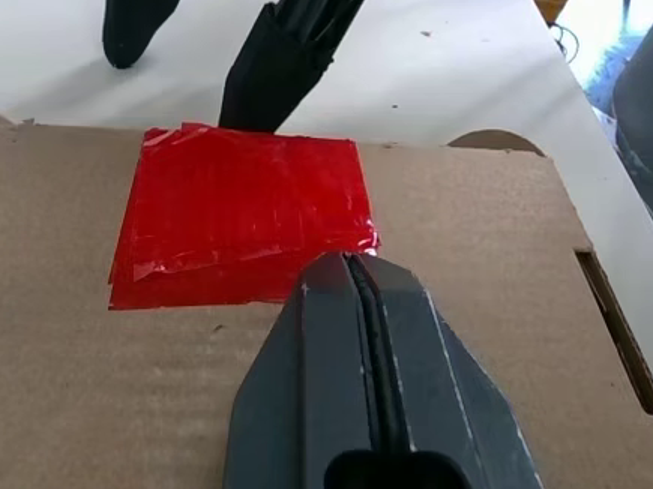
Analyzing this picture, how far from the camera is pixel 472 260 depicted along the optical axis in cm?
12.0

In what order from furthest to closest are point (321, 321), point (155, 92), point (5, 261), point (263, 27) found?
point (155, 92) > point (263, 27) > point (5, 261) > point (321, 321)

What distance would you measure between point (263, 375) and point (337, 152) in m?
0.066

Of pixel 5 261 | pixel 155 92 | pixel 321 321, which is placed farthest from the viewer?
pixel 155 92

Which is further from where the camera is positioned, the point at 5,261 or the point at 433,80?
the point at 433,80

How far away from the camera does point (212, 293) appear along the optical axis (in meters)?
0.099

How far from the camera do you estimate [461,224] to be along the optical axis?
0.125m

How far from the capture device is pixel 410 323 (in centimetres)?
7.6

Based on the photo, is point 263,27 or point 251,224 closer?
point 251,224

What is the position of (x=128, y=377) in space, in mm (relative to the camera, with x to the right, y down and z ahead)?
(-29, 20, 87)

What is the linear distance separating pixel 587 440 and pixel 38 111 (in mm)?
235

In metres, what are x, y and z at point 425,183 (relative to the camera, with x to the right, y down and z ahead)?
(0.021, -0.013, 0.130)

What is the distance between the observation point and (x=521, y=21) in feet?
1.146

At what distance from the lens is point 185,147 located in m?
0.123

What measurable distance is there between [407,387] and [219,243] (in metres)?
0.056

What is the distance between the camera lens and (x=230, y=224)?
4.47 inches

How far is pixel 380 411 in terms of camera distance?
6.4cm

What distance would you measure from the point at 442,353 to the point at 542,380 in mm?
40

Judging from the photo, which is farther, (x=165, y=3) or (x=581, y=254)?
(x=165, y=3)

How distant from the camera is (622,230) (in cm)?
25.7

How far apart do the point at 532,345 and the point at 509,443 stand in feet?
0.160

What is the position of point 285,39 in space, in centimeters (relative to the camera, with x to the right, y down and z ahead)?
(-1.2, -5.9, 17.0)

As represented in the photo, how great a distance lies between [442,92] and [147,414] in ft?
0.807
